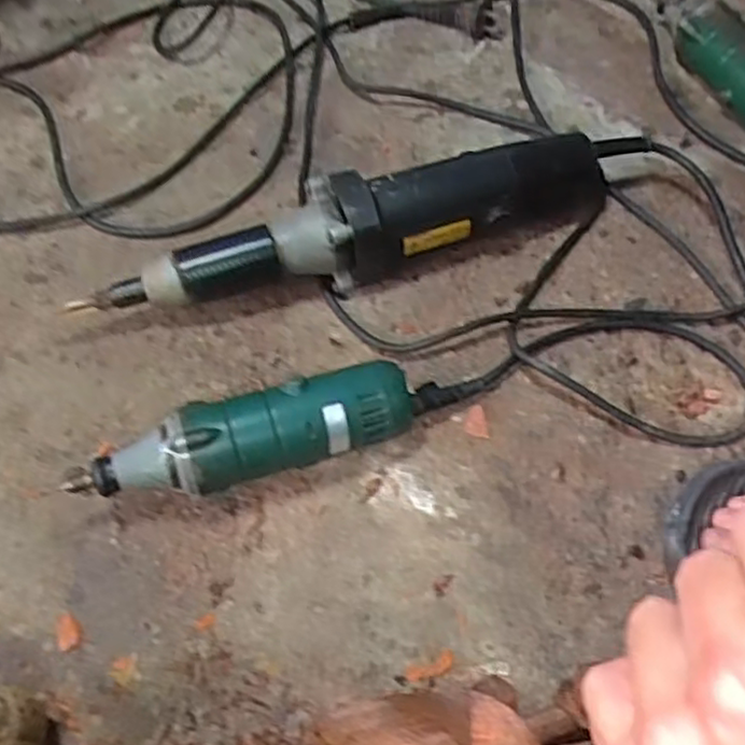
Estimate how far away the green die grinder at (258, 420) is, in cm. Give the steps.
Opposite edges: (61, 487), (412, 400)
Real size ≈ 22.4 cm
Size in the image = √((412 − 61)² + (487 − 400)²) = 362 px
Focal length ≈ 750 px
Depth = focal length × real size ÷ size in the image = 750 × 22.4 ÷ 362 = 46.4 cm
